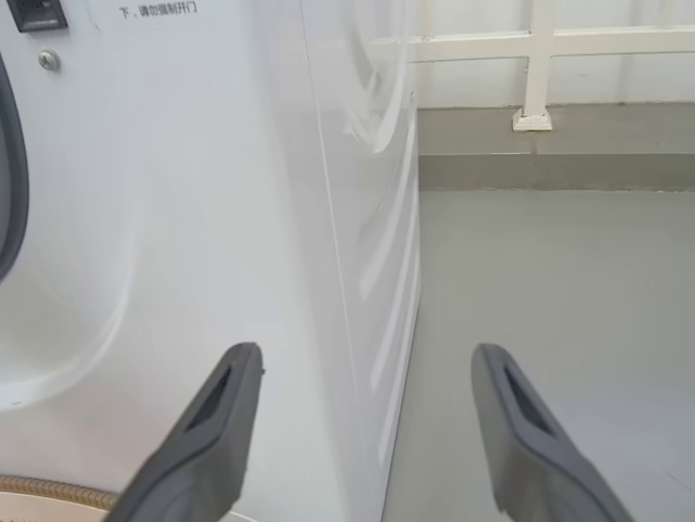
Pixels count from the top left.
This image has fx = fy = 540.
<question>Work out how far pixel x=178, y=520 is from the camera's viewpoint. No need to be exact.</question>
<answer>The camera is 7 centimeters from pixel x=178, y=520.</answer>
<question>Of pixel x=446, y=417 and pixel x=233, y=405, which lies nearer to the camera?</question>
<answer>Should be pixel x=233, y=405.</answer>
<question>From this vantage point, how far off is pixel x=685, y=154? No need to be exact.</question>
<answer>Depth: 92 centimeters.</answer>
